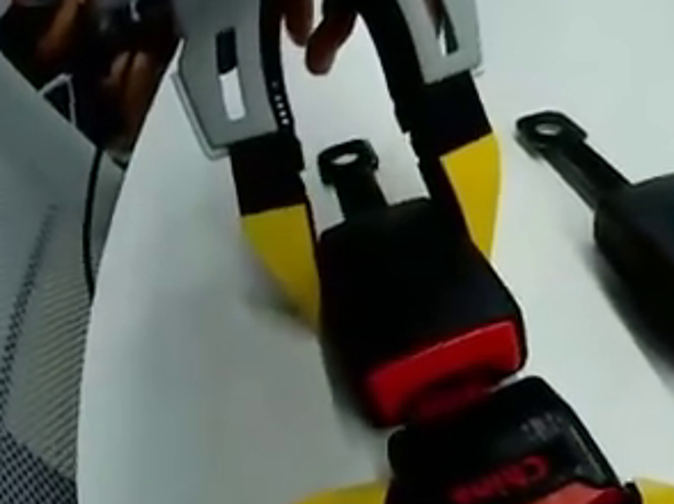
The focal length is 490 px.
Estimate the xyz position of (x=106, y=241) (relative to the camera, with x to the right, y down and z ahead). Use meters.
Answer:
(-0.133, -0.008, 0.255)

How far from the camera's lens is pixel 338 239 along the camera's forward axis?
16.6 cm

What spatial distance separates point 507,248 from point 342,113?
14.6 centimetres

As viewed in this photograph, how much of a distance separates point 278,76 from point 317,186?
88 millimetres

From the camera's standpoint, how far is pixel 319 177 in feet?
0.772

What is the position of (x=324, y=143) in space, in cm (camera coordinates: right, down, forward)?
(-0.9, -5.8, 25.9)

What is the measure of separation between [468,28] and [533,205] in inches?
3.14

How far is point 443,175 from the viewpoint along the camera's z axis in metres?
0.154

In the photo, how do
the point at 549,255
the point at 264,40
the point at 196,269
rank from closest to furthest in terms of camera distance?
the point at 264,40 < the point at 549,255 < the point at 196,269

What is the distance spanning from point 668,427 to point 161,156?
1.019ft

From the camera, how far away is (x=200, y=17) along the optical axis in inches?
5.00

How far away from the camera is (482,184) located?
0.512 feet

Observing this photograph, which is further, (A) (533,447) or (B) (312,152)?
(B) (312,152)

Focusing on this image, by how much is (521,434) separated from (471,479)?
0.055 ft

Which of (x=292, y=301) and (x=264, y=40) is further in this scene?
(x=292, y=301)

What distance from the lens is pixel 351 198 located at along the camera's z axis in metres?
0.205

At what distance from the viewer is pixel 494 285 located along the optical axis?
0.421 feet

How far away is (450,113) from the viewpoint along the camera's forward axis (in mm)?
149

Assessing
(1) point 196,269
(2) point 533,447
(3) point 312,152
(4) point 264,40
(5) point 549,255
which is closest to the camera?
(2) point 533,447

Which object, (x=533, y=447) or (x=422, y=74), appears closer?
(x=533, y=447)

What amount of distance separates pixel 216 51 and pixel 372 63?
21.3 cm

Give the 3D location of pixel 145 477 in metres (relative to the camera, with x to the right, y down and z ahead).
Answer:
(-0.072, 0.074, 0.148)

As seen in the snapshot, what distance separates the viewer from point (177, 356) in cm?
18.1
